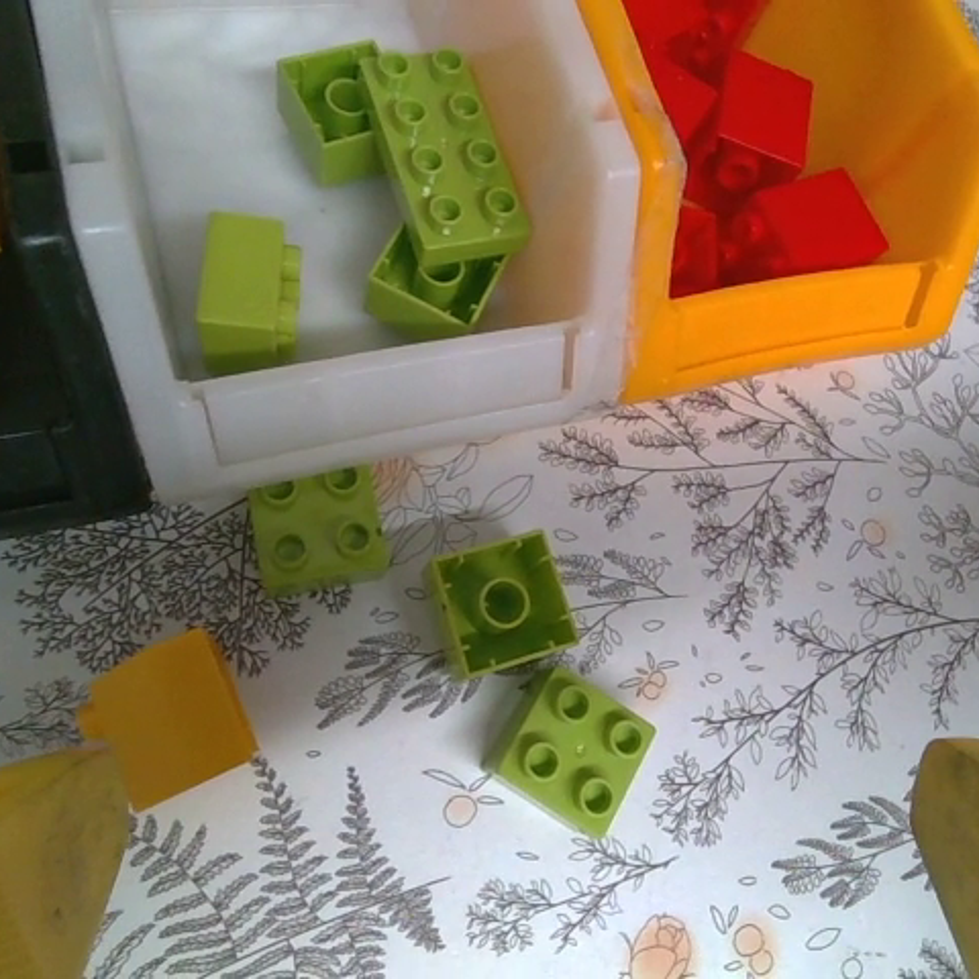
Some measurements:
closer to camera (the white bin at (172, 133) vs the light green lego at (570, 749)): the light green lego
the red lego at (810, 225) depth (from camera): 10 in
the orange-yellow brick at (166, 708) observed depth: 7 in
